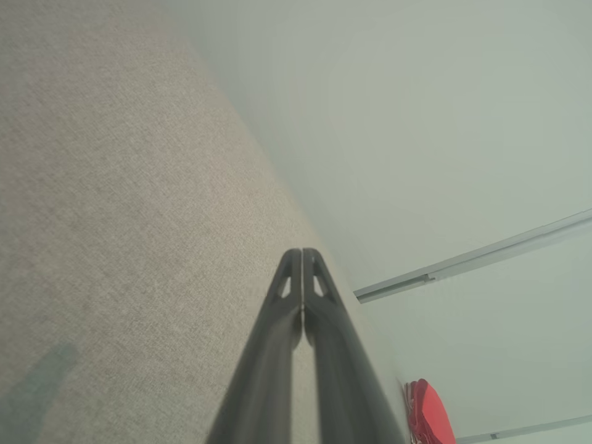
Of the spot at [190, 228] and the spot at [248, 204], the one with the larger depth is the spot at [248, 204].
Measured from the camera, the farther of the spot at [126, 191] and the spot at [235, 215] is the spot at [235, 215].
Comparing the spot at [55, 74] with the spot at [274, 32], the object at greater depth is the spot at [274, 32].
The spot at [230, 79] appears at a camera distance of 681 millimeters.
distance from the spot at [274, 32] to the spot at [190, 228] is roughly 560 millimeters
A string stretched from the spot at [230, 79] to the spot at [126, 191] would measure 572 millimeters.
